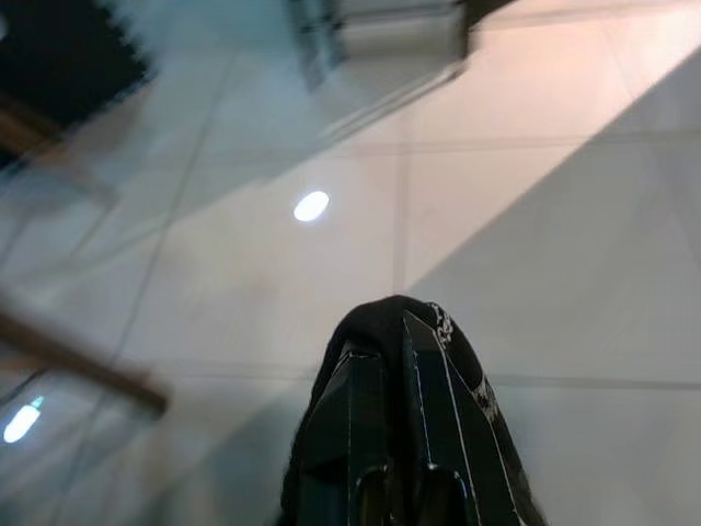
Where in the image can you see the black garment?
[460, 363]

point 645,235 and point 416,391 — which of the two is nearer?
point 416,391

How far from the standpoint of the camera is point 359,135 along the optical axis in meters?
1.075

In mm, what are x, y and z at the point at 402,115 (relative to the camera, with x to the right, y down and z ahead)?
(121, -361, 1093)

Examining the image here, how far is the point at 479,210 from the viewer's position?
2.942ft

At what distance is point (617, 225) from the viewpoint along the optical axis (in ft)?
2.741

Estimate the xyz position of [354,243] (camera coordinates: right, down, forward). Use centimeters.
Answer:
(0.3, -3.8, 89.7)

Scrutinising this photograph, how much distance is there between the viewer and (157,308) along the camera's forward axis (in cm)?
88.6

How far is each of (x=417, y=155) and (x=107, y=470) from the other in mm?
878

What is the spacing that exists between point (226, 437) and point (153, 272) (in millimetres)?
376

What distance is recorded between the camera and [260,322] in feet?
2.757

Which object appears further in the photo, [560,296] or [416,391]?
[560,296]

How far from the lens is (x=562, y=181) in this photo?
2.952 ft

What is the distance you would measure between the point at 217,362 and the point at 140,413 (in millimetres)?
178

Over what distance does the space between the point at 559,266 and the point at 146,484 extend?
83.8 centimetres

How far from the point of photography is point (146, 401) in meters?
0.806

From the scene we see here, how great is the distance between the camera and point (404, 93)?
1.139 m
